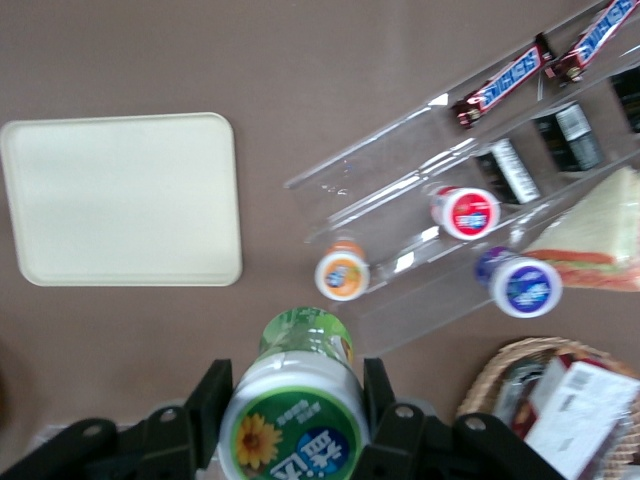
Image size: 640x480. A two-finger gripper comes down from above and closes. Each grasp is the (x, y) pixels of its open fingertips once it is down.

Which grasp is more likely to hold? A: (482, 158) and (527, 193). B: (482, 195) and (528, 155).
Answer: B

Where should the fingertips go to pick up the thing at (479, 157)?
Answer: [[477, 195], [534, 157]]

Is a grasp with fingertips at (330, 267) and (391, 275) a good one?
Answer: No

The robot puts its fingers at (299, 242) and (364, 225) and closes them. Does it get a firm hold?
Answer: No

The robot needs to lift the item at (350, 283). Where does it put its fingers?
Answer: [[310, 263], [376, 276]]

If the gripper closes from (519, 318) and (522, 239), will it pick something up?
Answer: Yes

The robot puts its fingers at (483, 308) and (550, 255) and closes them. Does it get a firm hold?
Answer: Yes

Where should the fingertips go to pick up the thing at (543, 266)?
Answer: [[490, 312], [540, 249]]

